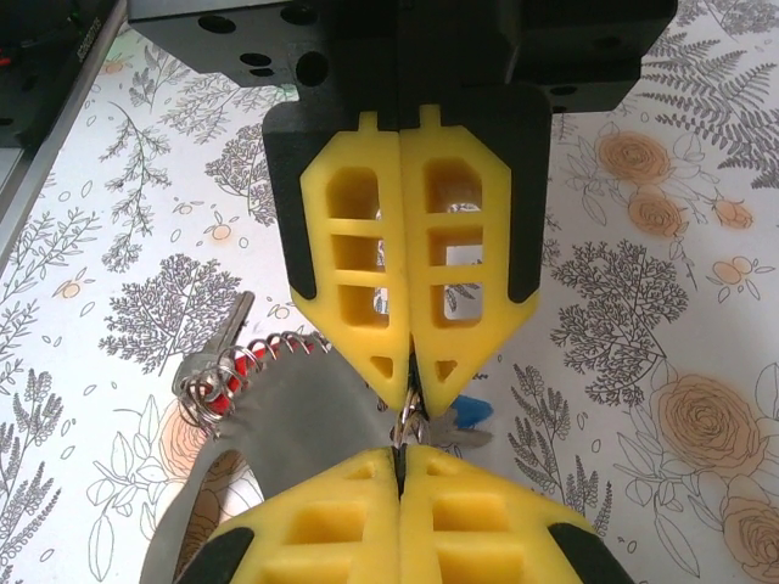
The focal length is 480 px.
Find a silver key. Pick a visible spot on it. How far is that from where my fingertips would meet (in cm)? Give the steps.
Where the fingertips would meet: at (399, 472), depth ≈ 9.3 cm
Silver key: at (199, 361), depth ≈ 19.9 cm
Ahead = object depth - fingertip depth = 19.9 - 9.3 = 10.6 cm
Right of the fingertips ≈ -8.3 cm
Down from the fingertips ≈ -0.6 cm
Distance = sqrt(ahead^2 + right^2 + down^2) = sqrt(10.6^2 + (-8.3)^2 + (-0.6)^2) = 13.5 cm
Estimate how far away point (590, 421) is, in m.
0.185
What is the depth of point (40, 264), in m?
0.225
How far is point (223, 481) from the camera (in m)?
0.174
